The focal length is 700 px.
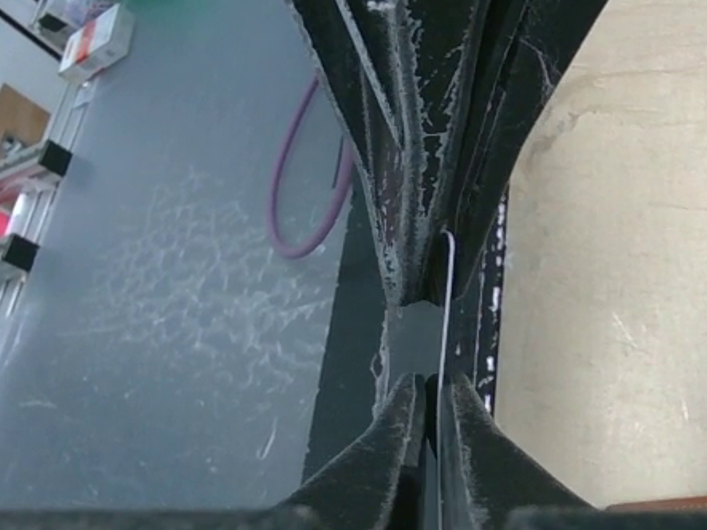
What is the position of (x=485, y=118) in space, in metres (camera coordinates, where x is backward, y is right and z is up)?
(-0.119, 0.023, 0.025)

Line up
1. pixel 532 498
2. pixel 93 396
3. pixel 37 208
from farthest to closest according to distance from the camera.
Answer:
1. pixel 37 208
2. pixel 93 396
3. pixel 532 498

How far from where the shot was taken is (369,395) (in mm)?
371

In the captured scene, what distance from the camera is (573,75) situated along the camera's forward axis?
15.38 inches

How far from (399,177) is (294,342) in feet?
1.022

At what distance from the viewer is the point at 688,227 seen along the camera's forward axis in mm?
306

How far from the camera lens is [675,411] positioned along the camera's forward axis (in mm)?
274

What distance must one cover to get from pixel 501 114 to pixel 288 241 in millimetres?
362

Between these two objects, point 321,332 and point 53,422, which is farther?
point 53,422

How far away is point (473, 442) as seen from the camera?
0.098 metres

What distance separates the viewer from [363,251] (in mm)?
424

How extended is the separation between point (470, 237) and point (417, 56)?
0.122ft

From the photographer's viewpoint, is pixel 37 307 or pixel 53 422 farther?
pixel 37 307

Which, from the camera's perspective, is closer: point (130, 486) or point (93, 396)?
point (130, 486)

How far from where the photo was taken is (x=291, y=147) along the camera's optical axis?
0.519 meters

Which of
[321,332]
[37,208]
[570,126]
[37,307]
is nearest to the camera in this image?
[570,126]

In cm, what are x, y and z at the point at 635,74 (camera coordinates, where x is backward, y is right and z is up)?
(-36.3, 15.2, 10.3)

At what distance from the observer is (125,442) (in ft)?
1.624

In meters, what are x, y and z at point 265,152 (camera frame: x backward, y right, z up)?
(-0.537, -0.063, 0.083)

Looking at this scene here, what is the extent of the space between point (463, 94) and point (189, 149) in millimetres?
527

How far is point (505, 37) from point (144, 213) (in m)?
0.543

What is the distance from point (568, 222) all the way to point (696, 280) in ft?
0.248

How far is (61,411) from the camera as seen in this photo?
22.32 inches
